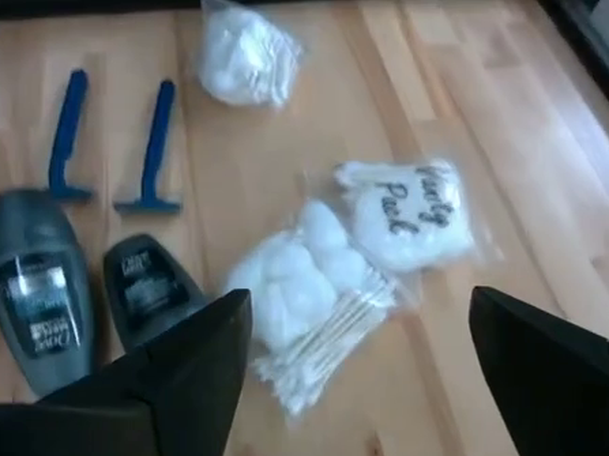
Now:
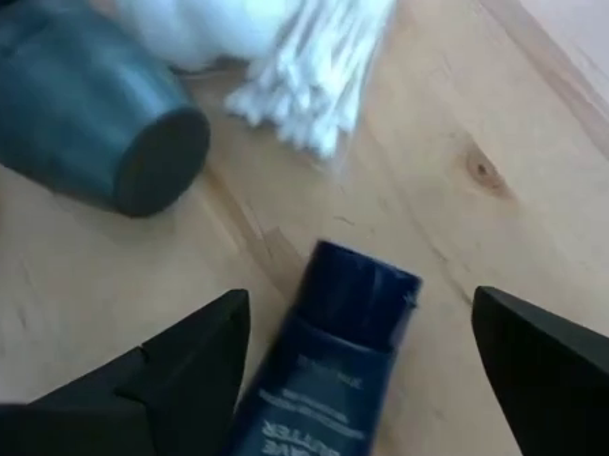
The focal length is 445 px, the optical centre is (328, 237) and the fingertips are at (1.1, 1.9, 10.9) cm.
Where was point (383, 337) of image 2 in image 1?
out of view
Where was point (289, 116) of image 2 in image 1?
[281, 386]
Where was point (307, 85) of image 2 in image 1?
[295, 376]
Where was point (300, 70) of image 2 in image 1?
[295, 366]
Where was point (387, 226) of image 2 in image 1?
out of view
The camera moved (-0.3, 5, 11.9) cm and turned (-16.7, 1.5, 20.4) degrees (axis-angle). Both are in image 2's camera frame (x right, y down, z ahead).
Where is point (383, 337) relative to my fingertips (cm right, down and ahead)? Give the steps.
In image 1: out of view, so can't triangulate
Depth by eye ≈ 10.1 cm
Right of the camera = (x - centre x) * depth / focal length = (383 - 328) * 10.1 / 445 = 1.2 cm
Down from the camera = (y - centre y) * depth / focal length = (337 - 237) * 10.1 / 445 = 2.3 cm
Offset = (right, down, depth) - fingertips = (1.2, 2.3, 10.1) - (1.1, 1.9, 10.9) = (0.1, 0.4, -0.8) cm
If I closed now, would that point be between the fingertips? yes
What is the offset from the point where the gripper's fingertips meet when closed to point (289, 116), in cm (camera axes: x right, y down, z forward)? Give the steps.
In image 1: (281, 386)
Lens distortion: small
Without the rotation = (281, 386) rotated by (16.7, -1.5, -20.4) degrees = (302, 262)
Disparity in y = 262 - 116 = 146 px
Pixels from centre = 262 - 237 = 25 px
Depth = (focal length * move down - pixels from centre * move ahead) / disparity = (445 * 5 - 25 * 11.9) / 146 = (2225 - 297.5) / 146 = 1927.5 / 146 = 13.2 cm
Right of the camera = (x - centre x) * depth / focal length = (289 - 328) * 13.2 / 445 = -1.2 cm
Down from the camera = (y - centre y) * depth / focal length = (116 - 237) * 13.2 / 445 = -3.6 cm
Offset = (right, down, depth) - fingertips = (-1.2, -3.6, 13.2) - (1.1, 1.9, 10.9) = (-2.3, -5.5, 2.3) cm
If I closed now, would that point be between the fingertips? no
